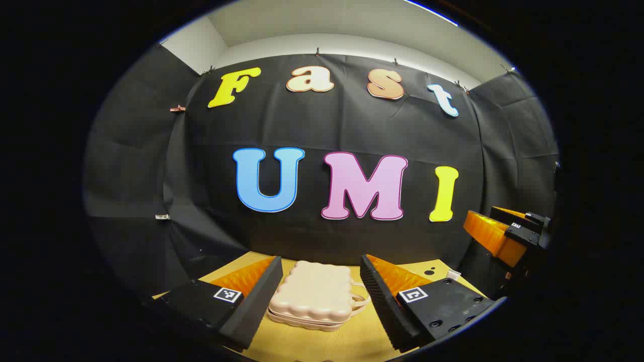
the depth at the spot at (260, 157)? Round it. 26 inches or so.
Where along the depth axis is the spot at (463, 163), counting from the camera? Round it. Estimated at 26 inches.
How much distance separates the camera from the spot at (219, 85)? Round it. Roughly 24 inches from the viewpoint.
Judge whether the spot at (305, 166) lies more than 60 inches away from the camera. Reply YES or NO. NO
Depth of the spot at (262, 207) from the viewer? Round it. That's 27 inches.
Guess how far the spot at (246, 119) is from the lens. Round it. About 25 inches from the camera.
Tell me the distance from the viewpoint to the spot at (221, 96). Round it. 25 inches from the camera.
